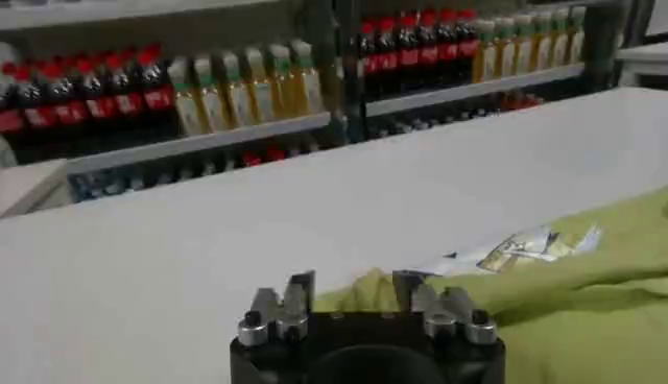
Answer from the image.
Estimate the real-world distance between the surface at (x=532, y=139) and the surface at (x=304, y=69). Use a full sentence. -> Between the surface at (x=532, y=139) and the surface at (x=304, y=69), the distance is 70.8 cm.
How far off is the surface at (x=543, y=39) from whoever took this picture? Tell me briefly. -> The surface at (x=543, y=39) is at a depth of 120.0 cm.
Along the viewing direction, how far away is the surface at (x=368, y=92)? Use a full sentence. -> The distance between the lens and the surface at (x=368, y=92) is 112.0 cm.
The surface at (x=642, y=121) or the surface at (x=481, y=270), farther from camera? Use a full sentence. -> Comparing the surface at (x=481, y=270) and the surface at (x=642, y=121), the more distant object is the surface at (x=642, y=121).
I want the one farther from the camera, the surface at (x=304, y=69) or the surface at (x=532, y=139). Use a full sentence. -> Between the surface at (x=304, y=69) and the surface at (x=532, y=139), the object deeper in the scene is the surface at (x=304, y=69).
